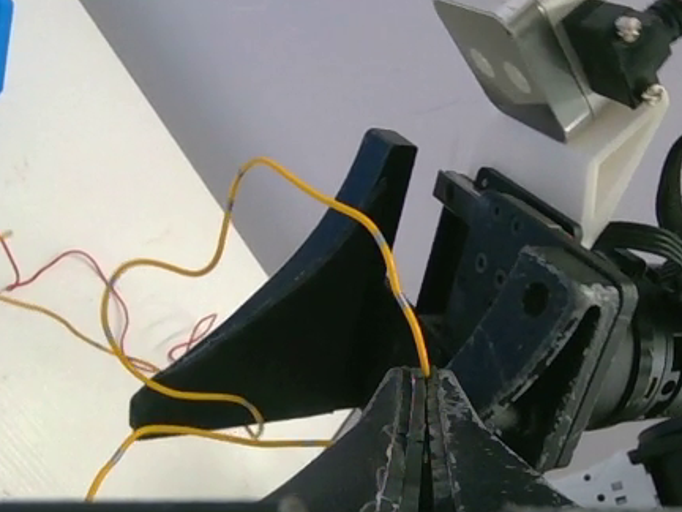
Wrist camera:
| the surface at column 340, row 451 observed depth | 9.5 centimetres |
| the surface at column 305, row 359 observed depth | 22.6 centimetres |
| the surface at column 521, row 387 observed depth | 14.9 centimetres |
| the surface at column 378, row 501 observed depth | 7.5 centimetres |
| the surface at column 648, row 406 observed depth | 20.4 centimetres |
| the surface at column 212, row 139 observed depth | 81.1 centimetres |
